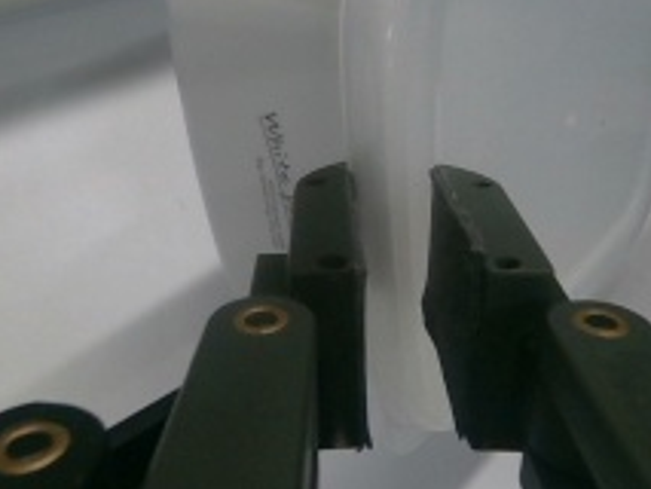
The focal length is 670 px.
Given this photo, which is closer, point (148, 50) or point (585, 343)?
point (585, 343)

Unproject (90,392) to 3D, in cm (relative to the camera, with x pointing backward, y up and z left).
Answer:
(-17.3, -3.8, 6.0)

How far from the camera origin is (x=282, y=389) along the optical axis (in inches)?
2.54

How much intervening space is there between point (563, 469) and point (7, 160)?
0.187 m

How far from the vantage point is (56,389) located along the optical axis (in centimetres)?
17.1

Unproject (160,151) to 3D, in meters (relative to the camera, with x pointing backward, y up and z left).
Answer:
(-0.226, 0.032, 0.056)

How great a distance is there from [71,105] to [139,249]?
6.1cm

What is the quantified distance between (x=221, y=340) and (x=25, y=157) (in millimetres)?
163

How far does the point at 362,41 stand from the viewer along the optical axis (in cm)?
10.5

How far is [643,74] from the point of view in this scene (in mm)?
176

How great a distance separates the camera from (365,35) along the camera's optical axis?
0.105m

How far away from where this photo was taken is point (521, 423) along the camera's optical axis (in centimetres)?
8.6

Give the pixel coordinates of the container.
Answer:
[435, 68]

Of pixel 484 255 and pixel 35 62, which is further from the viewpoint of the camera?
pixel 35 62

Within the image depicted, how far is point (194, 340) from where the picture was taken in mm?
191

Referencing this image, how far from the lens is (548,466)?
7.8cm

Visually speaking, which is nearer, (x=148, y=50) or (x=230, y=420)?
(x=230, y=420)

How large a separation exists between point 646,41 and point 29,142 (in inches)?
7.23
